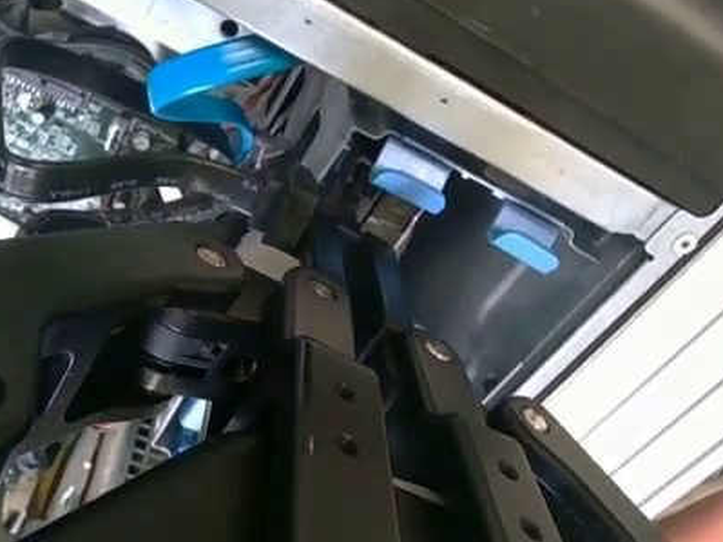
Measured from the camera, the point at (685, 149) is 13.9cm away.
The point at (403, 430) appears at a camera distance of 11.3cm.
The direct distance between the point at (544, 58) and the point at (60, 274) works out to 8.8cm.
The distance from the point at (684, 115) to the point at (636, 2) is 2.3cm.
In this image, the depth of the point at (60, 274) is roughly 8.8cm.
